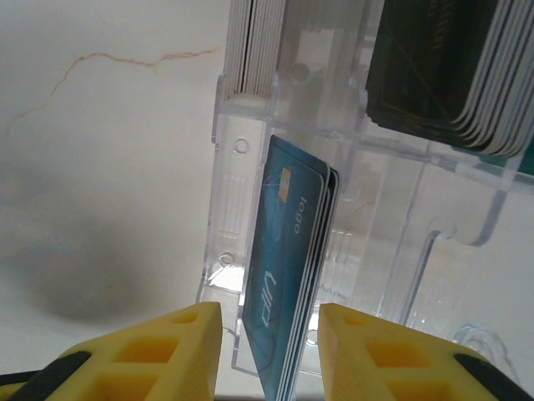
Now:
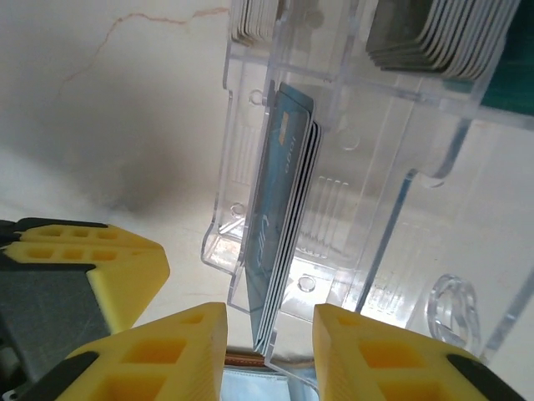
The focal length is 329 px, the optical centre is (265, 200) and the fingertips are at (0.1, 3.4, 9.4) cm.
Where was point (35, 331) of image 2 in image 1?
out of view
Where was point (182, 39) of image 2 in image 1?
[150, 82]
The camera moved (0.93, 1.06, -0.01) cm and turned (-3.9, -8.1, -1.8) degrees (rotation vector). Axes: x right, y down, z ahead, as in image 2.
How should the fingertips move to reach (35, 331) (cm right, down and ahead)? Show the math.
Same point in image 1: out of view, so can't triangulate
Estimated depth ≈ 12.3 cm
Right of the camera = (x - centre x) · depth / focal length = (35 - 265) · 12.3 / 329 = -8.6 cm
Down from the camera = (y - centre y) · depth / focal length = (331 - 200) · 12.3 / 329 = 4.9 cm
From the fingertips = (right, down, depth) - fingertips = (-8.6, 4.9, 12.3) - (0.1, 3.4, 9.4) = (-8.7, 1.5, 2.9) cm
Is that point where the fingertips would close? no
